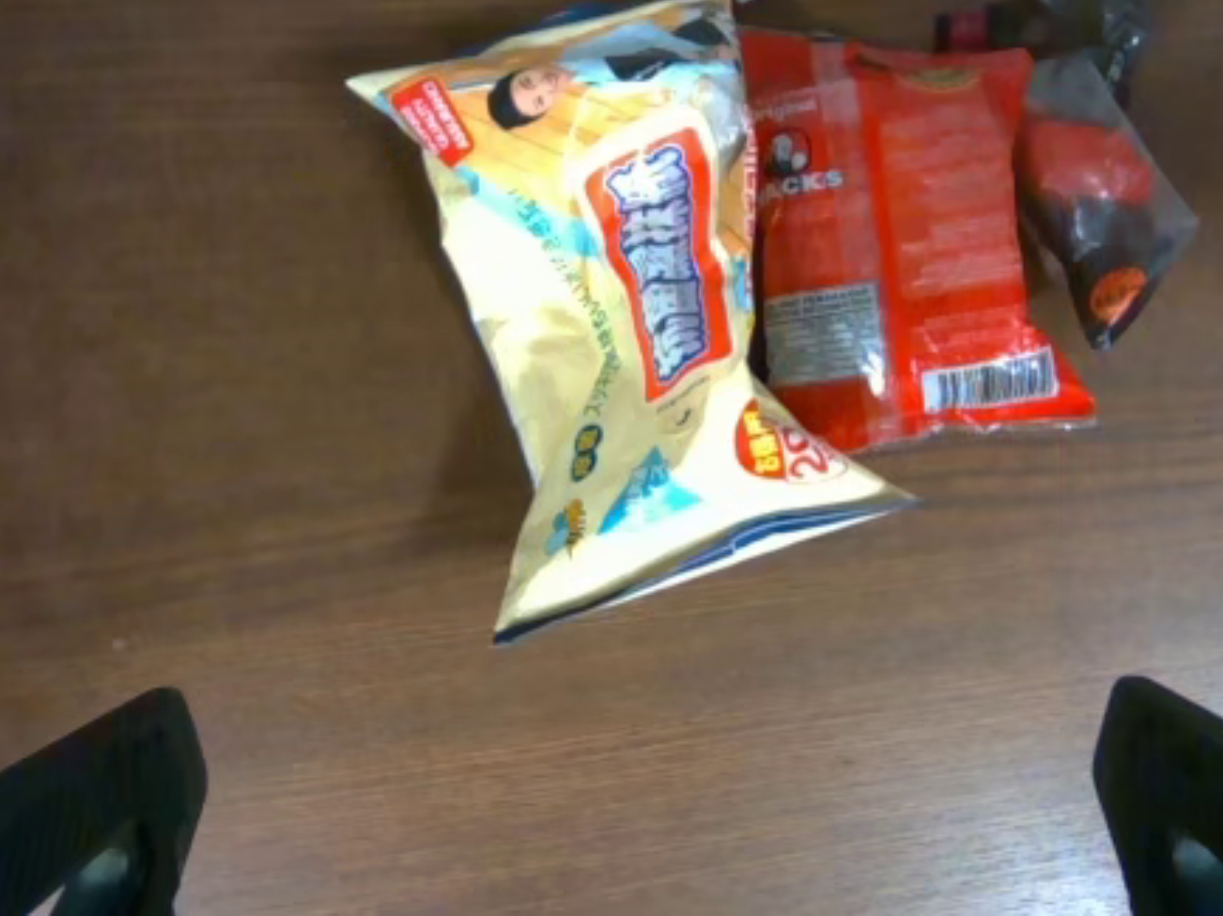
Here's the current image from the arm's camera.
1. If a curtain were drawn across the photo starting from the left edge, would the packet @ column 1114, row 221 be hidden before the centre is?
no
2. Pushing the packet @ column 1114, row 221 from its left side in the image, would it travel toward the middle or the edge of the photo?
the edge
